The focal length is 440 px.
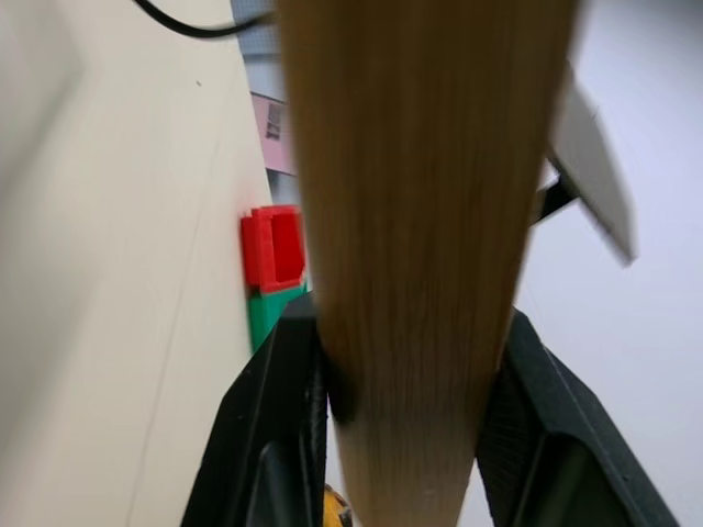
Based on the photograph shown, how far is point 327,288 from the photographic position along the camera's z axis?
0.061 metres

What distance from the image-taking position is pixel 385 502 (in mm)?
95

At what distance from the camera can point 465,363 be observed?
6.5cm

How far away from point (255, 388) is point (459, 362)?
30 millimetres

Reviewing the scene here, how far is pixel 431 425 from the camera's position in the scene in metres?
0.074

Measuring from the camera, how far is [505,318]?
0.200 feet

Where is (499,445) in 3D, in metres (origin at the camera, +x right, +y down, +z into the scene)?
(0.024, 0.029, 0.068)

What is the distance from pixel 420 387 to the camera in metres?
0.068

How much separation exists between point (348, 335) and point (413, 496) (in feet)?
0.168

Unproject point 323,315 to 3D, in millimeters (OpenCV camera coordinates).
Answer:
(-3, 8, 65)

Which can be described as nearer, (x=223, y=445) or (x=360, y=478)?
(x=223, y=445)

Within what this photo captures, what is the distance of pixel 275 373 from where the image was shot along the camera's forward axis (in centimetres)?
6.4

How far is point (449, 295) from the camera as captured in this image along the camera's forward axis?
0.058 meters

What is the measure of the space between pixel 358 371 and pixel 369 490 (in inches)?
1.60

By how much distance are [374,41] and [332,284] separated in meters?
0.031

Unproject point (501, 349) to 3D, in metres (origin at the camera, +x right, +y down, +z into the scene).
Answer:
(0.023, 0.013, 0.064)

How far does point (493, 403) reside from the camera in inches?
2.76

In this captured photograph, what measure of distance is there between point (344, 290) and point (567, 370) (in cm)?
3.6

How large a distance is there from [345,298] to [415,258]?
0.011 meters

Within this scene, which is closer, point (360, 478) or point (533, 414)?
point (533, 414)
